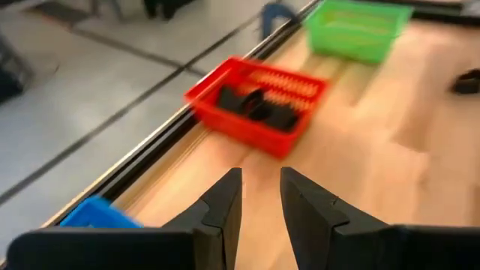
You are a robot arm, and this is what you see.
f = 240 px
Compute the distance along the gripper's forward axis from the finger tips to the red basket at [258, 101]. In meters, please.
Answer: 0.222
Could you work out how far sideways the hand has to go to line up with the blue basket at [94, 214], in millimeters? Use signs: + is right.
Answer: -141
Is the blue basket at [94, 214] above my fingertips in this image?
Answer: no
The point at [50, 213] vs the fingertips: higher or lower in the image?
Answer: lower
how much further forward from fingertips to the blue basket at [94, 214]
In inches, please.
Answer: 3.2
